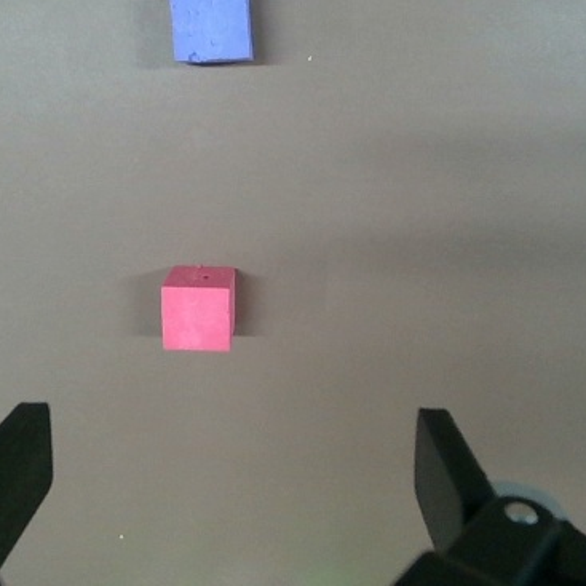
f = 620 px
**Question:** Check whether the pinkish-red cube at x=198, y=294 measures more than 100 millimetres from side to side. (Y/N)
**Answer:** N

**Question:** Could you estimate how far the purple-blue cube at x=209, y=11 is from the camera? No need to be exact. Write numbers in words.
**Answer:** Four hundred ninety-one millimetres

